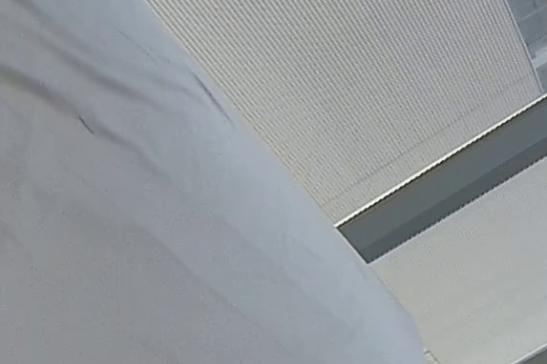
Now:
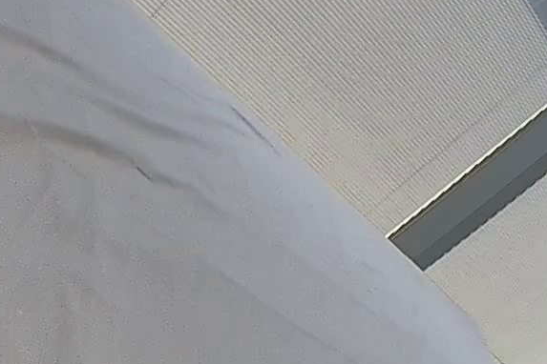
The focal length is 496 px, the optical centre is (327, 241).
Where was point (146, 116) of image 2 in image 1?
[100, 69]
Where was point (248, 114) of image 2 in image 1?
[210, 84]
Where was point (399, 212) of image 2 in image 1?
[352, 203]
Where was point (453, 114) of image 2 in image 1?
[418, 112]
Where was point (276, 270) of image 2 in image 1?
[210, 240]
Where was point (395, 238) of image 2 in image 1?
[344, 228]
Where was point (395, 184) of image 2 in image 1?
[351, 174]
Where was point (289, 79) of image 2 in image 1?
[258, 55]
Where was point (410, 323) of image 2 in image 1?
[345, 312]
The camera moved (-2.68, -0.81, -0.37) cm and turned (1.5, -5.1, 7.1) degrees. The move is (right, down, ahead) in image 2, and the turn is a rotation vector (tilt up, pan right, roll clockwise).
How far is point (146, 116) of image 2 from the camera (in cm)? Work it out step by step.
In image 1: (100, 69)
Lens distortion: too large to triangulate
Depth by eye ≈ 64.4 cm
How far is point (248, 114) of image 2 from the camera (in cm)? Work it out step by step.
In image 1: (210, 84)
Lens distortion: too large to triangulate
Depth by eye ≈ 109.8 cm
